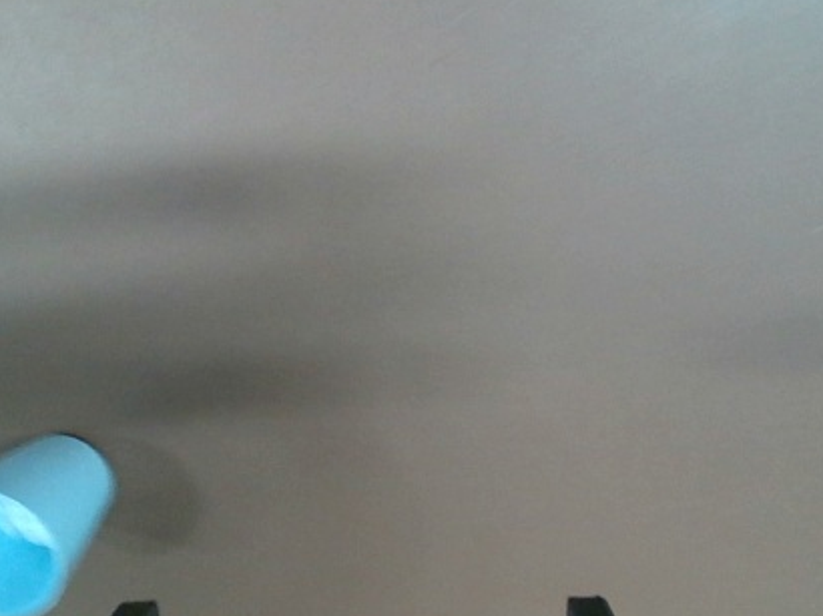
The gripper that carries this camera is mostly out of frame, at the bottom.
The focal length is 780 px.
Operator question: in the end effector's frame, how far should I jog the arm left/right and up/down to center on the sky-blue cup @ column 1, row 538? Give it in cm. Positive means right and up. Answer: -21, -8
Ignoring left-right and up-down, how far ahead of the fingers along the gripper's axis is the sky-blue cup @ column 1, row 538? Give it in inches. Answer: 10
